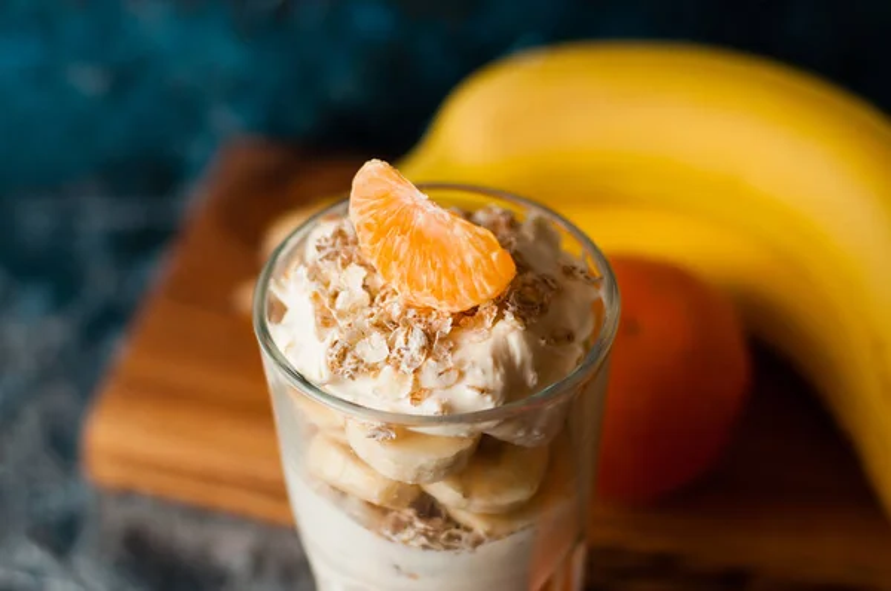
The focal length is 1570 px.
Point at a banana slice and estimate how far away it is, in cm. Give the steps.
Pixel: (410, 452)
Edges: (349, 443), (467, 461)
Size in pixels = √((467 - 349)² + (461 - 443)²) = 119 px
True size ≈ 2.4 cm
Distance from the camera = focal length · true size / size in pixels = 1570 · 2.4 / 119 = 31.7 cm
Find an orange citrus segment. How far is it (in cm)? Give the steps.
Pixel: (425, 244)
Edges: (352, 187), (493, 297)
Size in pixels = √((493 - 352)² + (297 - 187)²) = 179 px
True size ≈ 3.6 cm
Distance from the camera = focal length · true size / size in pixels = 1570 · 3.6 / 179 = 31.6 cm
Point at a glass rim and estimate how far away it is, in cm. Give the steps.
Pixel: (458, 418)
Edges: (256, 331), (618, 317)
Size in pixels = √((618 - 256)² + (331 - 317)²) = 362 px
True size ≈ 7.5 cm
Distance from the camera = focal length · true size / size in pixels = 1570 · 7.5 / 362 = 32.5 cm
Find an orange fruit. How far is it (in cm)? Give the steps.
Pixel: (668, 382)
Edges: (651, 501), (683, 272)
Size in pixels = √((683 - 651)² + (501 - 272)²) = 231 px
True size ≈ 6.2 cm
Distance from the camera = focal length · true size / size in pixels = 1570 · 6.2 / 231 = 42.1 cm
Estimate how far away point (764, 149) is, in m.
0.461
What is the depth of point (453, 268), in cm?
31.6
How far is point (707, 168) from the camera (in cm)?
47.0
